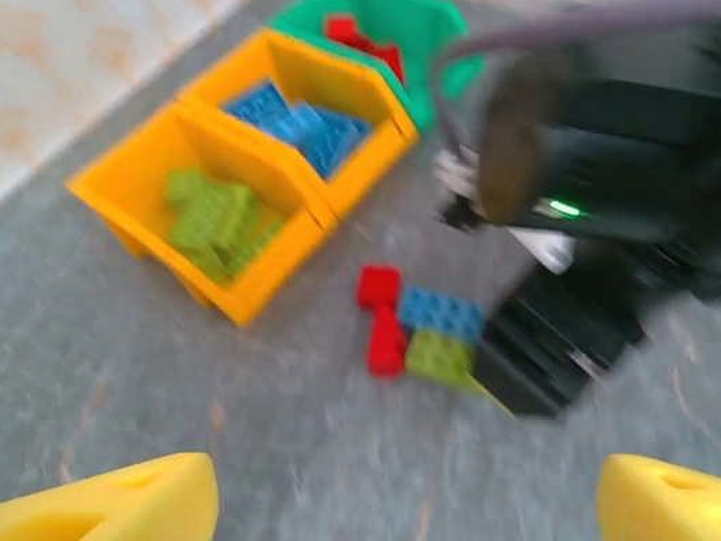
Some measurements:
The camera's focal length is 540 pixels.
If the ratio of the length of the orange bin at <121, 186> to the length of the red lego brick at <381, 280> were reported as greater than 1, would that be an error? no
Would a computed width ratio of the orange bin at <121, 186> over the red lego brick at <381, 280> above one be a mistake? no
